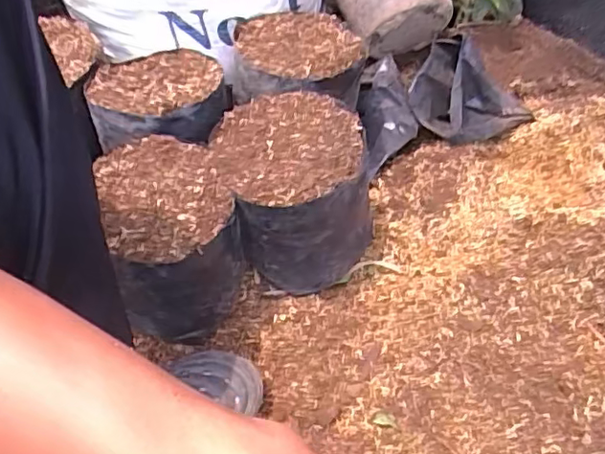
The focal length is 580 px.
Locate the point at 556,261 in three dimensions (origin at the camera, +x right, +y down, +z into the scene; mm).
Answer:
(255, 34, 585)

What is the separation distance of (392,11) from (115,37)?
0.368 metres

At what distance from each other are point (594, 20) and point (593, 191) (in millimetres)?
341

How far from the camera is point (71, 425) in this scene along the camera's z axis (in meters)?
0.216

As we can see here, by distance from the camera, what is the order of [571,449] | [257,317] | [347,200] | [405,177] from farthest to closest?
[405,177] > [257,317] > [347,200] > [571,449]

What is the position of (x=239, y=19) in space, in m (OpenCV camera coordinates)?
(-0.078, -0.259, 0.725)

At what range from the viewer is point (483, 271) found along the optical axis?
0.617 metres

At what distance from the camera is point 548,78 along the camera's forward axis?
3.025ft

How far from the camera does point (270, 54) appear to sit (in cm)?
66.9

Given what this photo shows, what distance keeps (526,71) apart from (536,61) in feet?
0.081

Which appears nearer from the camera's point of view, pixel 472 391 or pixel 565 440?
pixel 565 440

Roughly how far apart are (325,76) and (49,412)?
1.709 ft

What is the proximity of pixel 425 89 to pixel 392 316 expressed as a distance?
33.1 centimetres

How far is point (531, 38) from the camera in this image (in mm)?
945

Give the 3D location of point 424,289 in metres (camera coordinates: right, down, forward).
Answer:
(0.131, 0.067, 0.625)

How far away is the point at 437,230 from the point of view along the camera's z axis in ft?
2.285

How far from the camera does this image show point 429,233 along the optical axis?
27.28 inches

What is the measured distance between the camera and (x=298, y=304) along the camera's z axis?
644 mm

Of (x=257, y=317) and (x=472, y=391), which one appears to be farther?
(x=257, y=317)

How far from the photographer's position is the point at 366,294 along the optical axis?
651mm

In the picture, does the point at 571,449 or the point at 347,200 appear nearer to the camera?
the point at 571,449

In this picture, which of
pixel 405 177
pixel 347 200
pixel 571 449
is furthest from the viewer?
pixel 405 177

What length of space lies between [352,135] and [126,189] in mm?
228
